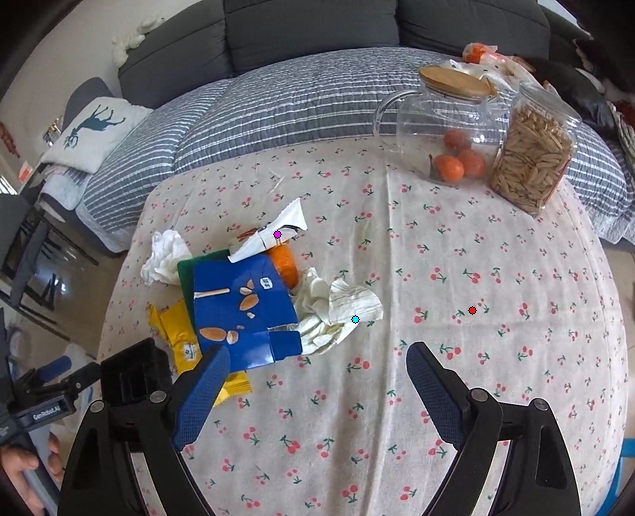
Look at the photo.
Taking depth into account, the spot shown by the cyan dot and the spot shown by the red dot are 4.5 inches apart.
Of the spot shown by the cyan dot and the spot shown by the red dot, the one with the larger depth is the spot shown by the red dot.
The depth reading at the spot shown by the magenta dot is 8.1 inches.
